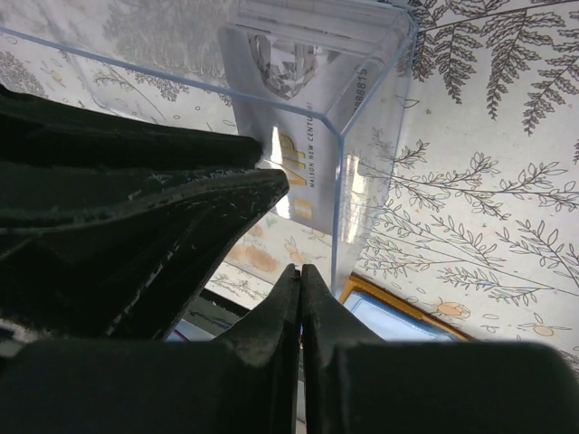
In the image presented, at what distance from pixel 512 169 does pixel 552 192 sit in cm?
1.7

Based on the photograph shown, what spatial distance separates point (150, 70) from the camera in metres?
0.20

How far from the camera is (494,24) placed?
11.1 centimetres

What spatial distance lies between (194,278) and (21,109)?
2.64 inches

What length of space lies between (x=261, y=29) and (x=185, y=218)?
62mm

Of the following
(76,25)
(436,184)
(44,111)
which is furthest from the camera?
(76,25)

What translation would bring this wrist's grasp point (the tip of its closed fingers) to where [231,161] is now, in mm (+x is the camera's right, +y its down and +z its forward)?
(-27, -41, -1)

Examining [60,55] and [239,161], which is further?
[60,55]

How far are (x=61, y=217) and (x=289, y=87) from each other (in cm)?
7.5

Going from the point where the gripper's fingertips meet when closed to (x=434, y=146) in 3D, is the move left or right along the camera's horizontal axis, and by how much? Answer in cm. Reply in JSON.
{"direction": "right", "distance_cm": 5.2}

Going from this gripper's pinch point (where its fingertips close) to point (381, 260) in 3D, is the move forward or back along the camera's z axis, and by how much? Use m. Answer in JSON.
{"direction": "forward", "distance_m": 0.077}

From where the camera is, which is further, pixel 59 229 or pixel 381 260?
pixel 381 260

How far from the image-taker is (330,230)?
16.9cm

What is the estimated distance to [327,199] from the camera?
0.15 m

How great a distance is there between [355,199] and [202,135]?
0.07 m

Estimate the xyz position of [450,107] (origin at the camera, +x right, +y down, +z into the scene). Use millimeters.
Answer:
(57, -39, 137)

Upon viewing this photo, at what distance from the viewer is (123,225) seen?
9.6 cm

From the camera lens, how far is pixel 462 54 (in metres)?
0.12

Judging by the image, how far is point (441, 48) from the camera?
0.407ft

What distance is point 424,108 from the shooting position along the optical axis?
0.14 meters

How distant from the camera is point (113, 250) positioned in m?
0.10

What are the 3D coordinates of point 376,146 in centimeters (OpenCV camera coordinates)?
(3.2, -2.6, 14.0)

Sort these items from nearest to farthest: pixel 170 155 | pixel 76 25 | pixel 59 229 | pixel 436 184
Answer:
1. pixel 59 229
2. pixel 170 155
3. pixel 436 184
4. pixel 76 25

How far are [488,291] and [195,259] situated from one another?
153 mm

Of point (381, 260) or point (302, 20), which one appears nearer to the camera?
point (302, 20)

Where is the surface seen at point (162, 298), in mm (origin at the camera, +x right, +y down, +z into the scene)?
(-40, 26, 124)

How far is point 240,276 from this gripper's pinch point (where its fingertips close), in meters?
0.21
